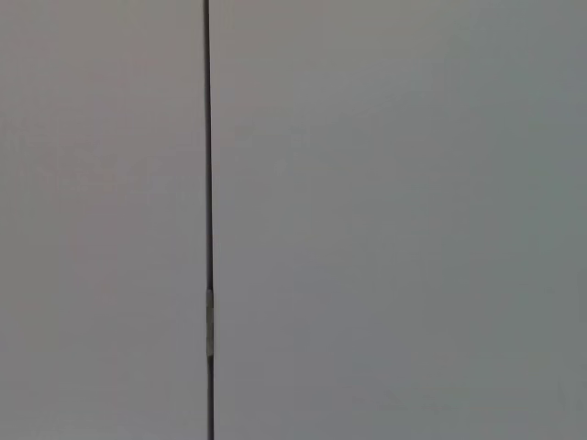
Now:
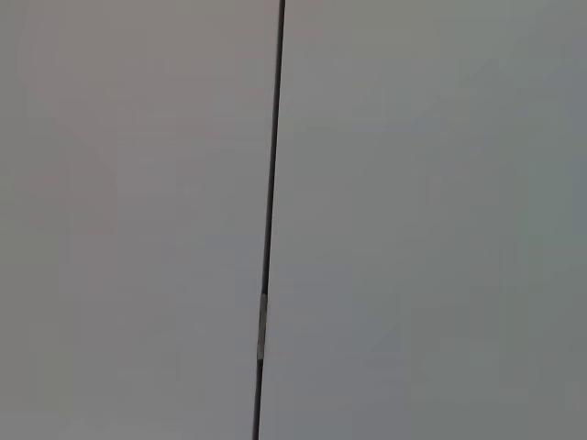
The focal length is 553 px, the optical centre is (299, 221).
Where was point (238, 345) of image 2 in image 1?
[186, 343]
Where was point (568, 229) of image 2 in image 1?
[505, 203]
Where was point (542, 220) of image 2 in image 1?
[480, 196]
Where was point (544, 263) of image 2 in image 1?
[484, 239]
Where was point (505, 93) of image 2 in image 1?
[436, 73]
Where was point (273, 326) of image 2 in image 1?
[222, 322]
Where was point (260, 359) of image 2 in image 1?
[210, 356]
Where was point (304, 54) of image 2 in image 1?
[233, 44]
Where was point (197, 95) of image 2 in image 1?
[127, 91]
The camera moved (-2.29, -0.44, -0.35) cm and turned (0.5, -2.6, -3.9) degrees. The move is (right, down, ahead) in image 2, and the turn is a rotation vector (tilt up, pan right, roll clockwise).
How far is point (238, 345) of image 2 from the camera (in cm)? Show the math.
Same point in image 1: (186, 343)
Lens distortion: small
With the camera's turn undone = (186, 343) rotated by (-0.5, 2.6, 3.9) degrees = (204, 340)
Parallax in x = 204 - 238 = -34 px
Pixels from centre = 204 - 299 = -95 px
Depth = (focal length * move right - pixels from centre * move ahead) / parallax = (553 * (-2.29) - (-95) * (-0.35)) / (-34) = (-1266.37 - 33.25) / (-34) = -1299.62 / (-34) = 38.2 cm
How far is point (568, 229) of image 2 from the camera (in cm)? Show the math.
Same point in image 1: (505, 203)
Lens distortion: small
With the camera's turn undone = (505, 203) rotated by (-0.5, 2.6, 3.9) degrees = (535, 223)
Parallax in x = 535 - 568 = -33 px
Pixels from centre = 535 - 299 = 236 px
Depth = (focal length * move right - pixels from centre * move ahead) / parallax = (553 * (-2.29) - 236 * (-0.35)) / (-33) = (-1266.37 - (-82.6)) / (-33) = -1183.77 / (-33) = 35.9 cm
